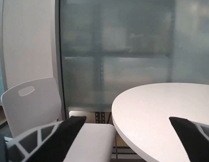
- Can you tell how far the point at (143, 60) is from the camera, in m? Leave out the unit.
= 1.054
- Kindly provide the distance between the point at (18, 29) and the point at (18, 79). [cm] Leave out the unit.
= 41.1
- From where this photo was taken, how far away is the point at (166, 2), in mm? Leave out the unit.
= 934
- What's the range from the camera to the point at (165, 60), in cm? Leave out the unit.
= 102.3
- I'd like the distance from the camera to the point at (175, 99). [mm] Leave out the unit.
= 618
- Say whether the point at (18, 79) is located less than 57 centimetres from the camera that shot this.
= No.
